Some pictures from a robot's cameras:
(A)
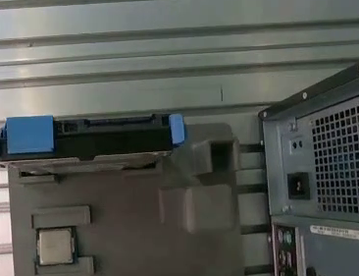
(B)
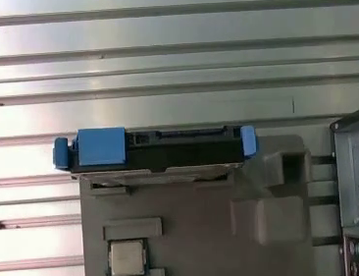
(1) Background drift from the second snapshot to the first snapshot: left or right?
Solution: left
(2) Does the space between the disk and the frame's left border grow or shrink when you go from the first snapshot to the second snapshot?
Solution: grow
